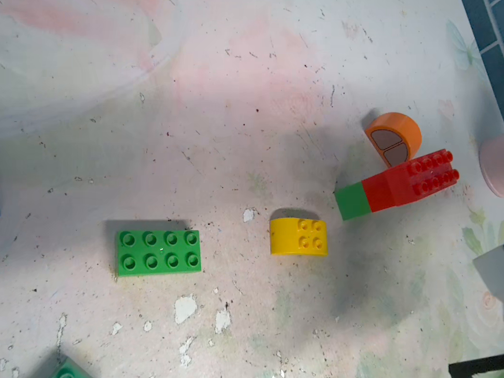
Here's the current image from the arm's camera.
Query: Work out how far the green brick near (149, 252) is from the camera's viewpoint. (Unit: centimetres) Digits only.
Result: 24
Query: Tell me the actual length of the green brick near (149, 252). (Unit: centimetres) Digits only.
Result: 6
